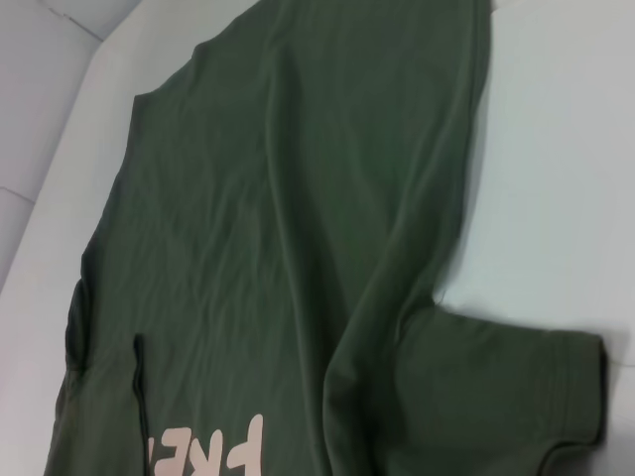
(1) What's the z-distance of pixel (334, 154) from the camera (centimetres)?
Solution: About 42.4cm.
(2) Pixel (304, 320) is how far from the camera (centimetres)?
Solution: About 35.1cm.
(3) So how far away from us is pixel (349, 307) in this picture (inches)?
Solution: About 13.2in.
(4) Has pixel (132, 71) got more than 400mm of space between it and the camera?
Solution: Yep.
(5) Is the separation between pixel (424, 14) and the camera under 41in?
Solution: Yep.
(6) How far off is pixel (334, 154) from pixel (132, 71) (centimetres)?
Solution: About 63.6cm.
